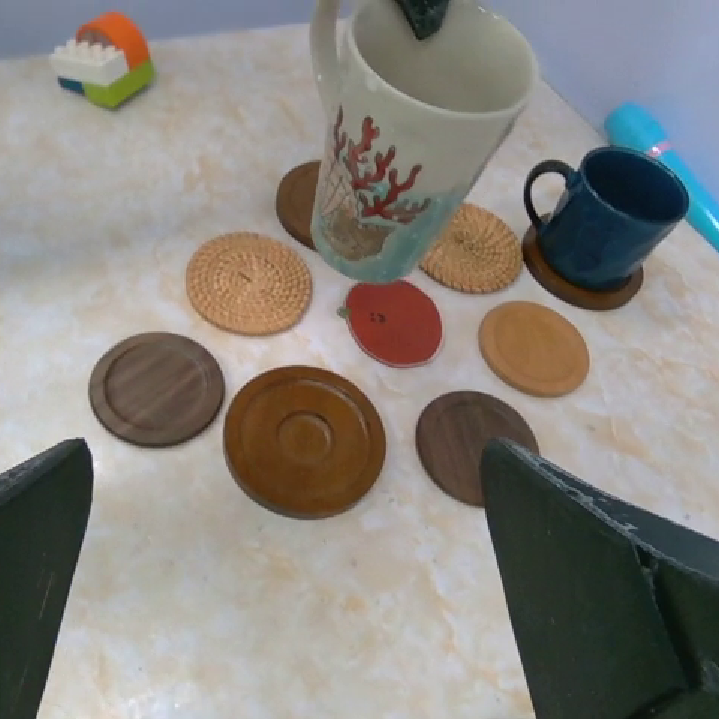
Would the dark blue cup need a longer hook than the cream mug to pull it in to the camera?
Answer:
Yes.
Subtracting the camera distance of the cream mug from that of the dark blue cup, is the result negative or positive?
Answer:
Positive.
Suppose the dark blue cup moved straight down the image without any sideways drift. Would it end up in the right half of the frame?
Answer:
Yes.
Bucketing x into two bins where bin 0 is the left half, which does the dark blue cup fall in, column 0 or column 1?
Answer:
Column 1.
